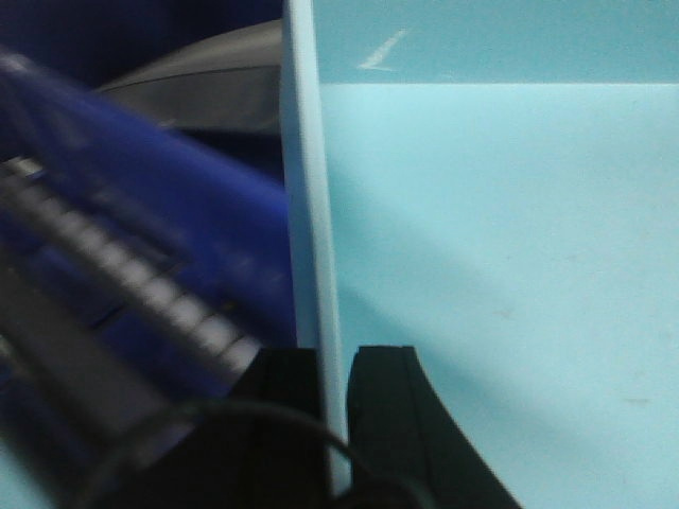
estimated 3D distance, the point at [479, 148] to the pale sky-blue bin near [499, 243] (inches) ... 1.5
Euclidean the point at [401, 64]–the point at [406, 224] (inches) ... 2.3
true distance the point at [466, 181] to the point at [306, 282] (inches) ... 3.8
